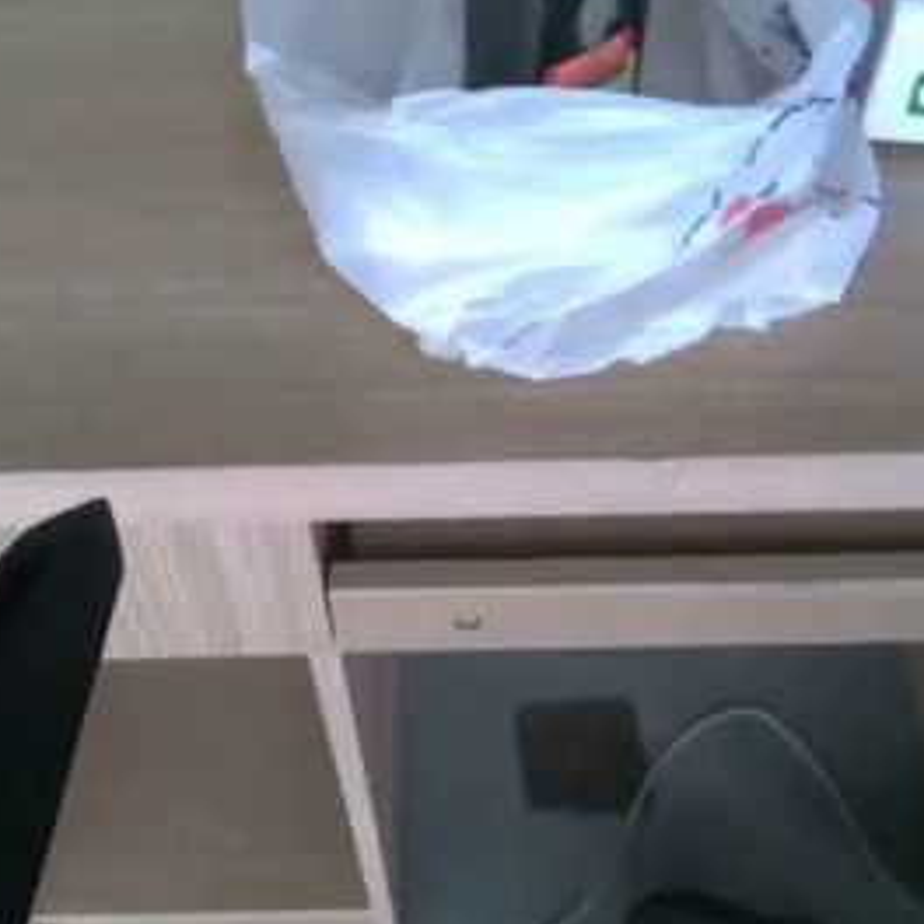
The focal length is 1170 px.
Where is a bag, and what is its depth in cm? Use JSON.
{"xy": [568, 229], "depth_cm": 31.8}
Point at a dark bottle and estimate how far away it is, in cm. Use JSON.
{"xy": [537, 36], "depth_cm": 35.7}
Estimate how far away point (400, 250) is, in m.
0.332
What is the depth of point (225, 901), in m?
0.826
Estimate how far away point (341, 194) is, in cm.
33.7
